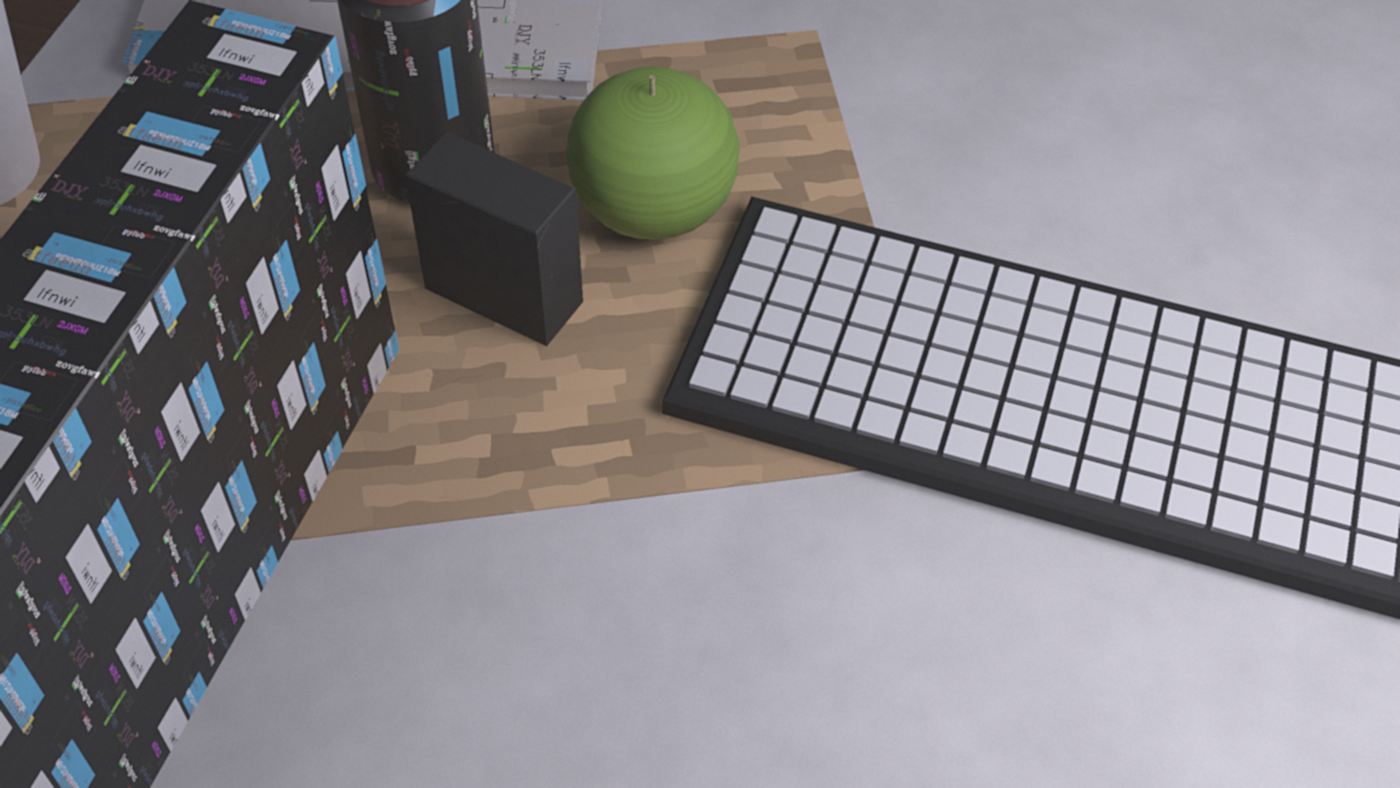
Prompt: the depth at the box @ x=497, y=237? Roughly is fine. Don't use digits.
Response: seventy-three centimetres

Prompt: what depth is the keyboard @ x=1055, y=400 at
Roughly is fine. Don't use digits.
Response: seventy-four centimetres

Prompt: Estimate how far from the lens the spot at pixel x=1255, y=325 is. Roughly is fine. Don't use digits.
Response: seventy-seven centimetres

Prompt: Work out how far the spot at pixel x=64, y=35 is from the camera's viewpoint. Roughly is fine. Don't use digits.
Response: ninety centimetres

